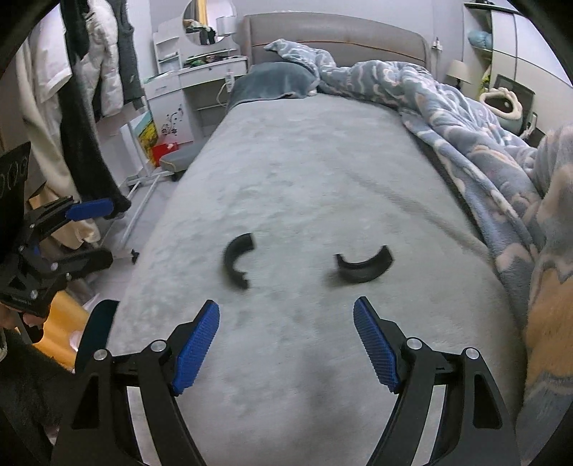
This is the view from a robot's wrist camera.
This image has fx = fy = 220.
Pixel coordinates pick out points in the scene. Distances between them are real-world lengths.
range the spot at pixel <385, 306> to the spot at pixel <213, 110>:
74.9 inches.
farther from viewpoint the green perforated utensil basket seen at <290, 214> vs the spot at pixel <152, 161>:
Not visible.
